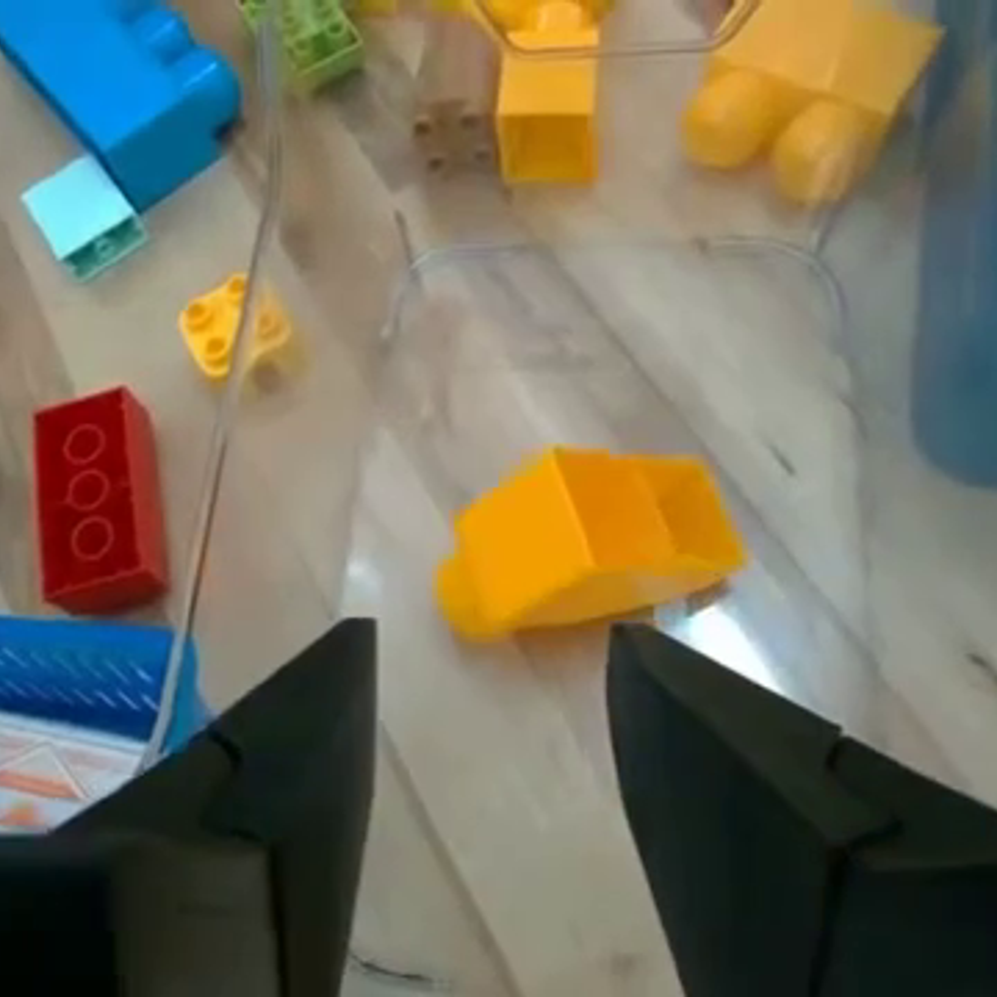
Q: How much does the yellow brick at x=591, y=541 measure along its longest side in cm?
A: Roughly 7.9 cm
